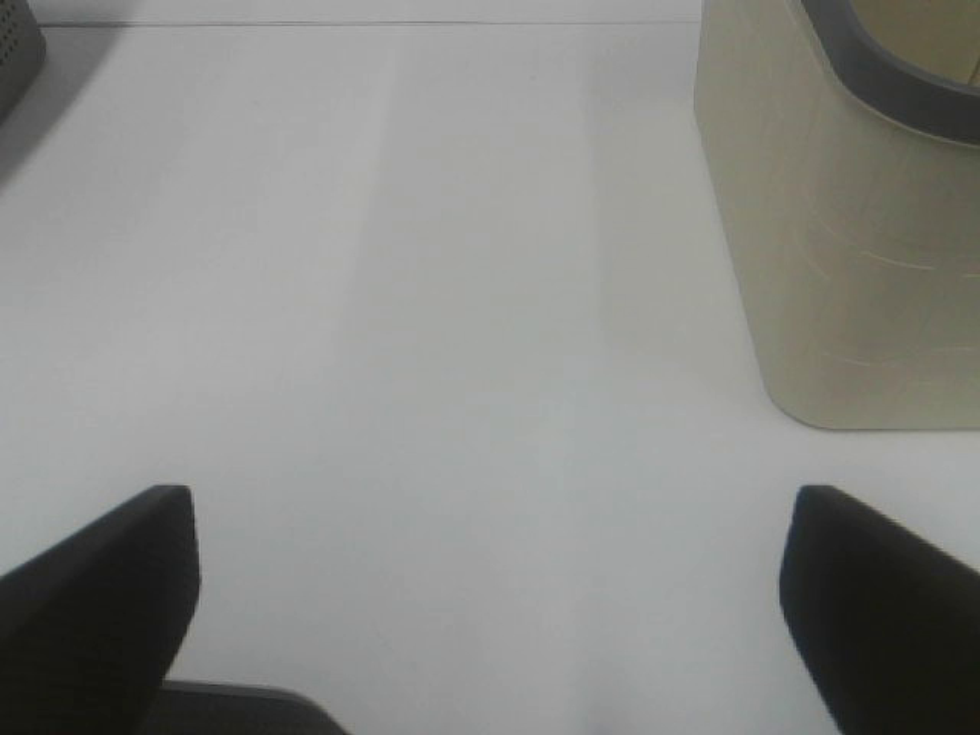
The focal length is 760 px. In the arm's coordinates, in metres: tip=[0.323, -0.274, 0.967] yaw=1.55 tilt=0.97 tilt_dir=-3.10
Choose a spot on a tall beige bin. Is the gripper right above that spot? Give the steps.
Tall beige bin: at (812, 261)
Going straight down, the gripper lands: below the image
Gap right in the image ≈ 0.132 m
Gap up in the image ≈ 0.175 m
Image right, in the arm's axes = (cos(yaw), sin(yaw)) = (cos(1.55), sin(1.55)) = (0.021, 1.000)
Image up, in the arm's axes = (-sin(yaw), cos(yaw)) = (-1.000, 0.021)
Move = gap right × image right + gap up × image up = 0.132 × (0.021, 1.000) + 0.175 × (-1.000, 0.021) = (-0.172, 0.136) m
Target = tip + move = (0.323, -0.274) + (-0.172, 0.136) = (0.151, -0.138) m
Length of the move = √((-0.172)² + 0.136²) = 0.219 m
Lined up (within 0.02 m)? 0.219 ≥ 0.02, so no
